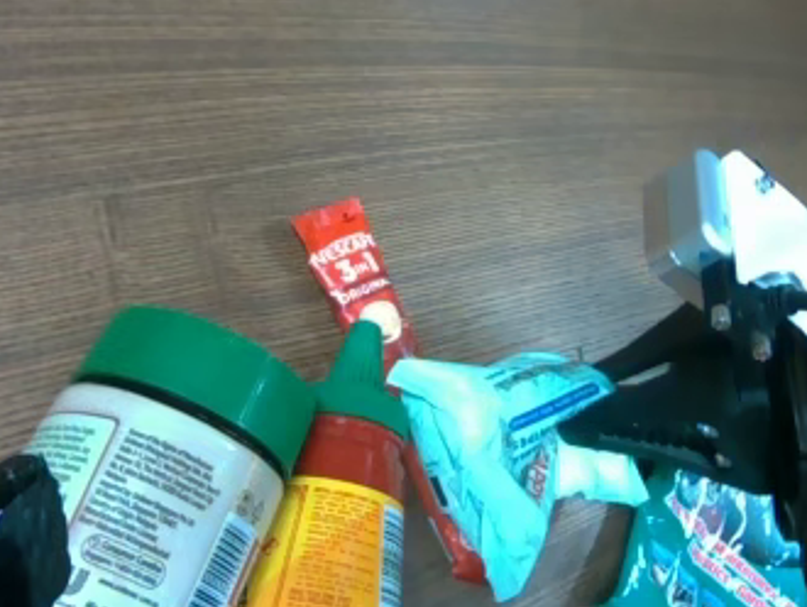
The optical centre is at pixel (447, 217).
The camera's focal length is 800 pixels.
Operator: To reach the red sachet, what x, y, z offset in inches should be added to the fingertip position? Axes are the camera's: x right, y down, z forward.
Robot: (-1.4, -0.6, 8.3)
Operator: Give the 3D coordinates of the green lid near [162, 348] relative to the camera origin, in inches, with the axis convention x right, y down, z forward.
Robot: (-2.9, 1.3, 8.1)
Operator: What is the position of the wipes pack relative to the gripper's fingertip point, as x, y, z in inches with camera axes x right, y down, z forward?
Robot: (0.6, 1.2, 6.9)
